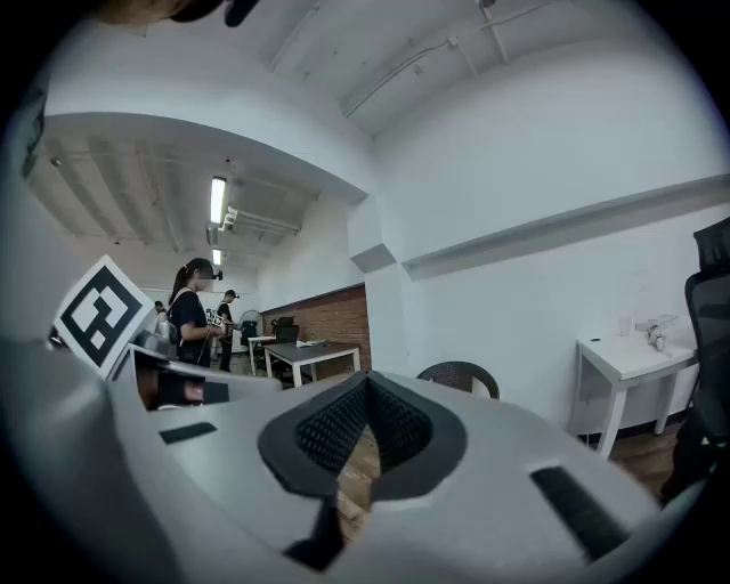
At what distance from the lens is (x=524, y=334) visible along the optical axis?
2.693ft

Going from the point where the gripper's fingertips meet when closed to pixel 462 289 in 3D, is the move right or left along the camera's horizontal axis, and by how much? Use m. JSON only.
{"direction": "right", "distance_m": 0.692}

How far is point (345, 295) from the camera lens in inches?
83.84

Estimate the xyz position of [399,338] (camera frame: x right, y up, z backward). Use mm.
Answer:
(255, -403, -1288)

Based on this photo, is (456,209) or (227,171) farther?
(227,171)

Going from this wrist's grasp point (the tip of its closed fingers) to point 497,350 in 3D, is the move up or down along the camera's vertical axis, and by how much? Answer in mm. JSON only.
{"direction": "down", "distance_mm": 370}

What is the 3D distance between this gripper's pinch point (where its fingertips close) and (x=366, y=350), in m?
1.82

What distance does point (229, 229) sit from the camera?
8.805 feet

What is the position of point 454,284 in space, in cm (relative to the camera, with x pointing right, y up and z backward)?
(64.5, 1.4, -118.5)

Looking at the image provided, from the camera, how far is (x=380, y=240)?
1.29 m

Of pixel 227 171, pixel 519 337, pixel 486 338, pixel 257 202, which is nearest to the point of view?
pixel 519 337

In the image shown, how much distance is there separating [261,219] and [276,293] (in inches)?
71.86

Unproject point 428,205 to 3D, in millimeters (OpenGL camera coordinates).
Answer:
(463, 610, -1189)

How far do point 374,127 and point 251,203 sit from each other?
2.26m

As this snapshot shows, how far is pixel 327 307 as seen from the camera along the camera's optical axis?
2.40 m

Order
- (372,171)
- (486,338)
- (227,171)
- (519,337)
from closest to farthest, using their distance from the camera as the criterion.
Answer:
(519,337)
(486,338)
(372,171)
(227,171)

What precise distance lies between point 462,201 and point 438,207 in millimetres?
178

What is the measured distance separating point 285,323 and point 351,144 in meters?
2.73

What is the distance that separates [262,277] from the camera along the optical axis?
16.432 ft

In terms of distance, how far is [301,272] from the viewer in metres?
2.82

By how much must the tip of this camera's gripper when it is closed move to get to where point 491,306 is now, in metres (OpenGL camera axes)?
(0.828, -0.079, -0.882)

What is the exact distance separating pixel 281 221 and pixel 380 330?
105.79 inches

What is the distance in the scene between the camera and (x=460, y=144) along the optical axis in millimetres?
982

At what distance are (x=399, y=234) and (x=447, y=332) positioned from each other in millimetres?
863

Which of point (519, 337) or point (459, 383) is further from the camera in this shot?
point (459, 383)

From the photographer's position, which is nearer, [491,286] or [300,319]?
[491,286]

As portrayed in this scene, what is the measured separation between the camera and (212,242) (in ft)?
9.69
